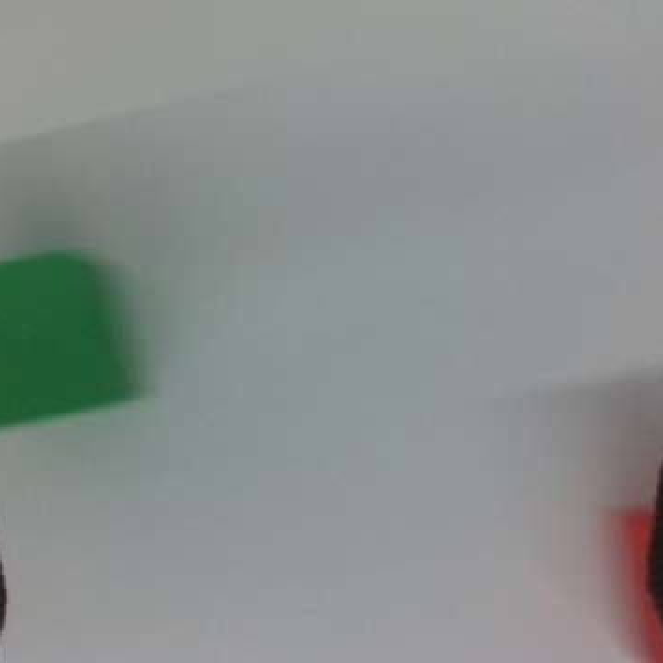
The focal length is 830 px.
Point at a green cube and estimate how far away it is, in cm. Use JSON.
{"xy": [26, 321], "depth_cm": 25.0}
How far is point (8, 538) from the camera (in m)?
0.300
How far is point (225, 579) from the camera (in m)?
0.297
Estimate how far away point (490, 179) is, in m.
0.299
